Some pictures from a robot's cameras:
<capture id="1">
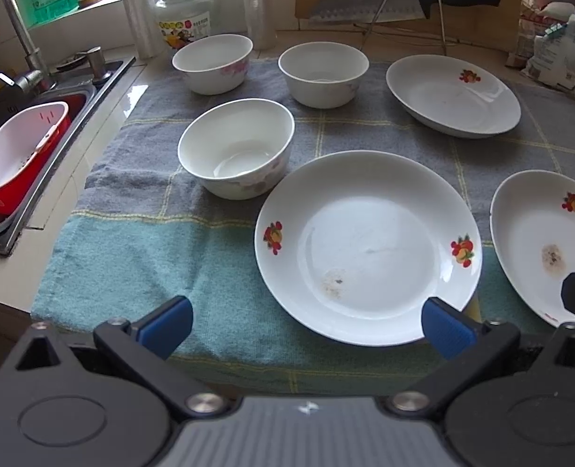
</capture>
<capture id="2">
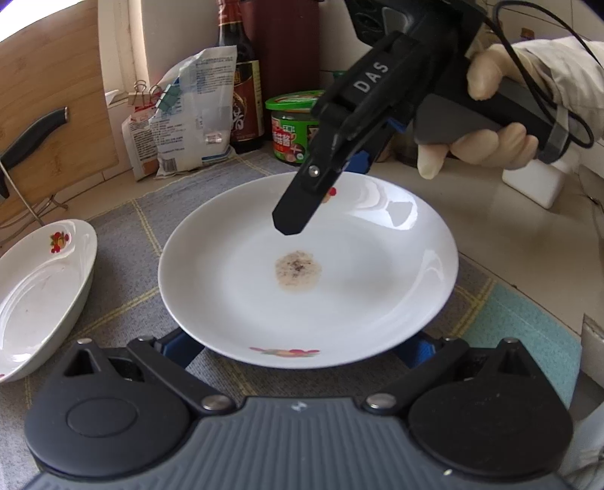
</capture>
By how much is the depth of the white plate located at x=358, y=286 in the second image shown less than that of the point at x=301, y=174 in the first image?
13.7 centimetres
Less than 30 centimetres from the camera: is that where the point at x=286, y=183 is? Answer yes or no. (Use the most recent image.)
yes
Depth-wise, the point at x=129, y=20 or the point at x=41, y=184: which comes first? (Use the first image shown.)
the point at x=41, y=184
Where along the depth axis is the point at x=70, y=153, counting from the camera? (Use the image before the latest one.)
approximately 40.4 centimetres
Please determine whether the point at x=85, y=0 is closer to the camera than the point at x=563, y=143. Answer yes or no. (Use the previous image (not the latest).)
no
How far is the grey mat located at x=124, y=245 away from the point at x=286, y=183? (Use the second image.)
approximately 15.7 centimetres
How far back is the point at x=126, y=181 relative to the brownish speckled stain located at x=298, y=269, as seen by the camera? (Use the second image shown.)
approximately 15.2 centimetres
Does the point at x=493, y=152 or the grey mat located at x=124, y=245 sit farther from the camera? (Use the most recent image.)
the grey mat located at x=124, y=245
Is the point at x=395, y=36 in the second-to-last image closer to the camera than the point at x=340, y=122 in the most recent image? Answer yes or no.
no
